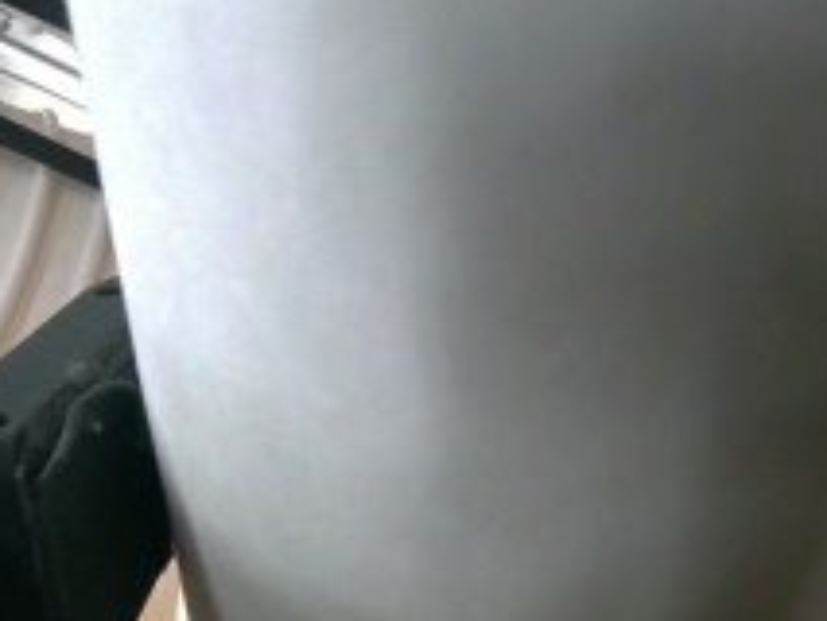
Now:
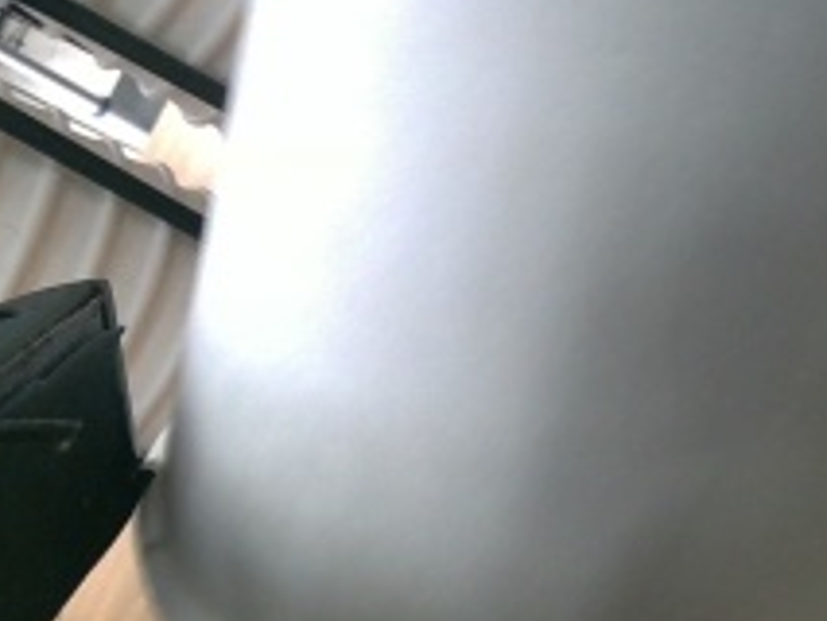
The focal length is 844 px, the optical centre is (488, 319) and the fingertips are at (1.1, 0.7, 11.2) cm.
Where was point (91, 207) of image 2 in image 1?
[22, 182]
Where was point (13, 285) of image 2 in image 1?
out of view
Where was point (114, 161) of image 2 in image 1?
[46, 131]
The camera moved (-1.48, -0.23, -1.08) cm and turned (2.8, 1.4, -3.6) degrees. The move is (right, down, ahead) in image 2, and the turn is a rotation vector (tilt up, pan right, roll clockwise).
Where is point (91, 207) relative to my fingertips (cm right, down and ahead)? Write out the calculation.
Same point in image 1: (22, 182)
Lens distortion: small
Without the rotation = (22, 182) rotated by (-2.8, -1.4, 3.6) degrees = (7, 193)
Shift in x = 7 - 91 = -84 px
Pixels from centre = 7 - 488 = -481 px
Depth = (focal length * move right - pixels from centre * move ahead) / shift = (844 * (-1.48) - (-481) * (-1.08)) / (-84) = (-1249.12 - 519.48) / (-84) = -1768.6 / (-84) = 21.1 cm
Right of the camera = (x - centre x) * depth / focal length = (91 - 488) * 21.1 / 844 = -9.9 cm
Down from the camera = (y - centre y) * depth / focal length = (207 - 319) * 21.1 / 844 = -2.8 cm
Offset = (right, down, depth) - fingertips = (-9.9, -2.8, 21.1) - (1.1, 0.7, 11.2) = (-11.0, -3.5, 9.9) cm
Would closing now pinch that exact spot? no
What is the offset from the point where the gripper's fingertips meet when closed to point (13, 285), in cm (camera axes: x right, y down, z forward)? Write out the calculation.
Same point in image 1: out of view, so can't triangulate
Estimated depth: about 19.4 cm
Right of the camera = (x - centre x) * depth / focal length = (13 - 488) * 19.4 / 844 = -10.9 cm
Down from the camera = (y - centre y) * depth / focal length = (285 - 319) * 19.4 / 844 = -0.8 cm
Offset = (right, down, depth) - fingertips = (-10.9, -0.8, 19.4) - (1.1, 0.7, 11.2) = (-12.0, -1.5, 8.2) cm
Would closing now pinch that exact spot? no
